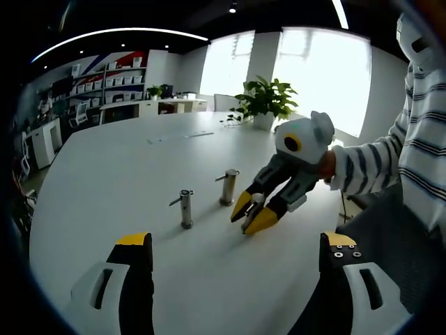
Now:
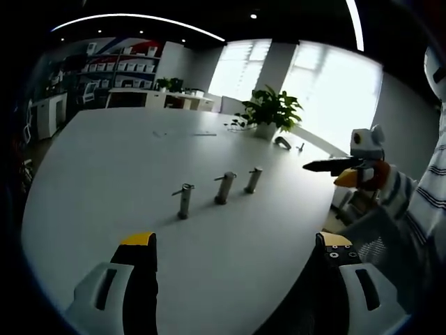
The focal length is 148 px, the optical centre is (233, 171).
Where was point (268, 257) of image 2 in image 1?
[284, 257]
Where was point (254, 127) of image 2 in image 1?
[250, 119]
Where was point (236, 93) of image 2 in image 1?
[227, 89]
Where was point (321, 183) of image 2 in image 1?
hidden
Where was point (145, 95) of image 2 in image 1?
[137, 106]
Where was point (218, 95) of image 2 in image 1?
[210, 94]
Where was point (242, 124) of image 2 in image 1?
[239, 118]
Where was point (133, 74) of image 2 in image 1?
[122, 88]
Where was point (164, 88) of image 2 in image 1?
[155, 96]
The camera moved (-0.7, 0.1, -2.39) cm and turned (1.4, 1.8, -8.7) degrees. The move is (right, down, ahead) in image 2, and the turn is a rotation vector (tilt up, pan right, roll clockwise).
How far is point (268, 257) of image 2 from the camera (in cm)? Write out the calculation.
In image 1: (284, 257)
Lens distortion: too large to triangulate
Estimated depth ≈ 20.5 cm
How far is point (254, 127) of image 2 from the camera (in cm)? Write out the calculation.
In image 1: (250, 119)
Lens distortion: small
With the camera's turn undone = (250, 119) rotated by (-1.4, -1.8, 8.7) degrees = (253, 126)
Parallax in x = 253 − 254 = -1 px, too small to triangulate
Estimated depth ≈ 111.1 cm
